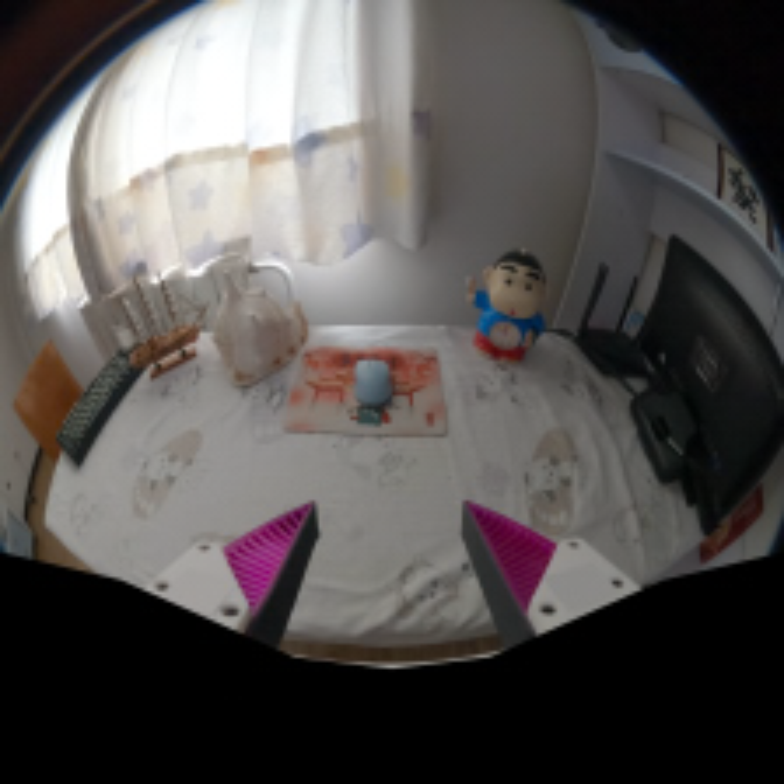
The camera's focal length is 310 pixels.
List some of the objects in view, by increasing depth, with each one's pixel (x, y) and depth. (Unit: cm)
1. cartoon boy figurine: [512, 295], 47.8 cm
2. light blue cup: [372, 383], 49.6 cm
3. wooden model sailboat: [162, 344], 49.7 cm
4. red illustrated placemat: [320, 400], 50.8 cm

